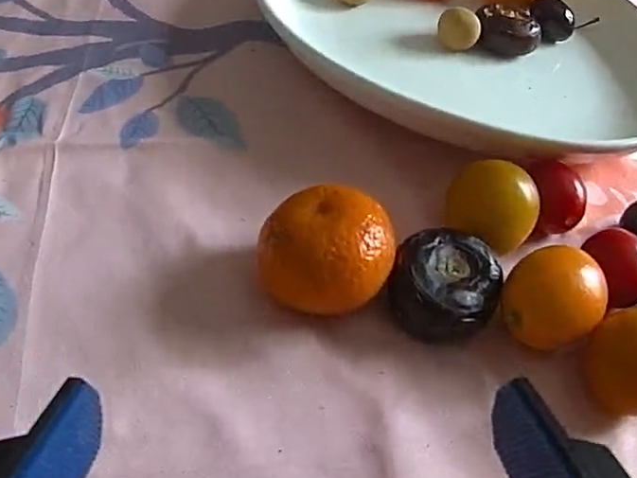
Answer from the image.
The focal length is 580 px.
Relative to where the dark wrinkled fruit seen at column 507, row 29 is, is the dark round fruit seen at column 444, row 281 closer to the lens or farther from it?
Closer.

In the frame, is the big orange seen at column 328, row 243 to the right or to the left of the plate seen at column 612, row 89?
Left.

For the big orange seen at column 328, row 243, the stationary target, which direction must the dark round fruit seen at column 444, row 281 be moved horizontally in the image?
Left.

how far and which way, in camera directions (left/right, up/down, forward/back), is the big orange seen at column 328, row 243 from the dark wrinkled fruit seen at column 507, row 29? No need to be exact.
Left: 11 centimetres, down: 11 centimetres, back: 12 centimetres.

